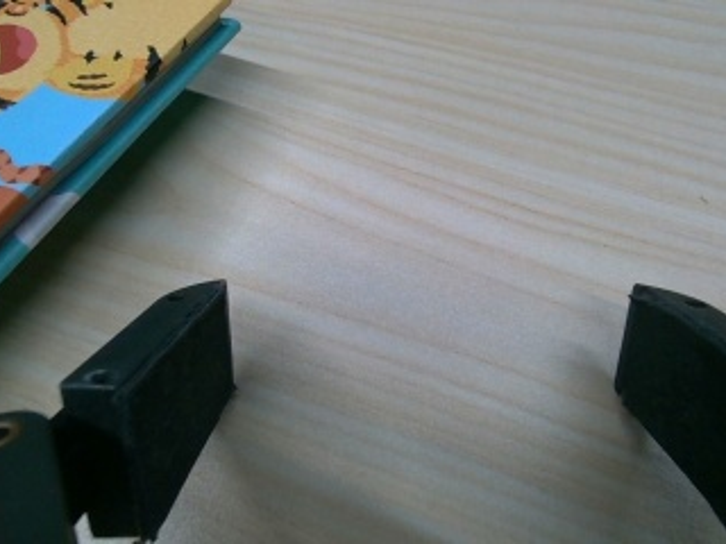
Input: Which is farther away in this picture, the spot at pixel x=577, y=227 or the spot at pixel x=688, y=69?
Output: The spot at pixel x=688, y=69.
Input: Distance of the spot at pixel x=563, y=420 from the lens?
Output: Approximately 3.8 inches.
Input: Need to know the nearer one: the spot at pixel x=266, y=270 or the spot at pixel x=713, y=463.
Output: The spot at pixel x=713, y=463.
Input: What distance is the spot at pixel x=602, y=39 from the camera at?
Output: Approximately 6.0 inches.
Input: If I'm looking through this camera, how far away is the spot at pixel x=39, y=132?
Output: Approximately 3.8 inches.
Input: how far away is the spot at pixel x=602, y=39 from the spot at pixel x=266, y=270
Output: Approximately 5.1 inches.
